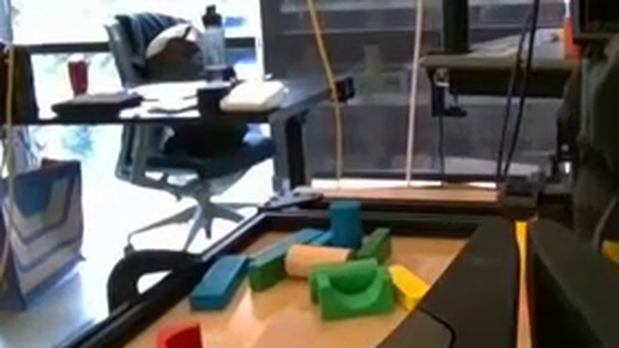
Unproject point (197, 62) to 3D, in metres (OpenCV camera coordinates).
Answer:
(-0.429, -0.443, 2.924)

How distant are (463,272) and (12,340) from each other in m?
2.84

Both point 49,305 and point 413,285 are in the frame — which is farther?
point 49,305

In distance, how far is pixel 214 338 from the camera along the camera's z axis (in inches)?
23.00

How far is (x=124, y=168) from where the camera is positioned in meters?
3.27

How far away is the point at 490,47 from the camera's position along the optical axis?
1.17m

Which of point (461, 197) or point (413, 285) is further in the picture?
point (461, 197)

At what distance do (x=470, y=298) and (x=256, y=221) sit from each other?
0.73 m

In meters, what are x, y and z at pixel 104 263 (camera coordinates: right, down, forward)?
(-0.855, 0.377, 3.290)

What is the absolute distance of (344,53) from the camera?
139.43 inches

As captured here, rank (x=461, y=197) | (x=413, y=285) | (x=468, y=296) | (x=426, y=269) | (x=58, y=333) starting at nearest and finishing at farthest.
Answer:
(x=468, y=296) < (x=413, y=285) < (x=426, y=269) < (x=461, y=197) < (x=58, y=333)

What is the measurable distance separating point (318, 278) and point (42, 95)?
2071mm

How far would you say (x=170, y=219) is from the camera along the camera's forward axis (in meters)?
3.39

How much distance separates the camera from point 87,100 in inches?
94.57

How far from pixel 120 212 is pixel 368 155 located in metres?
1.20

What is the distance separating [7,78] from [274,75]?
1549 millimetres

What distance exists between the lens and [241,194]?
11.522ft

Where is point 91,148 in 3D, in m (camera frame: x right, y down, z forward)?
(-0.958, -0.121, 3.433)

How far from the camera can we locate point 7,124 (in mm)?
2366

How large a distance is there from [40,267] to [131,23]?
1.09 meters

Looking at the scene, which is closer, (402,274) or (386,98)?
(402,274)

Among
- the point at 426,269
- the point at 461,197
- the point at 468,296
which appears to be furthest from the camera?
the point at 461,197

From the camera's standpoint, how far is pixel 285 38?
3.62m
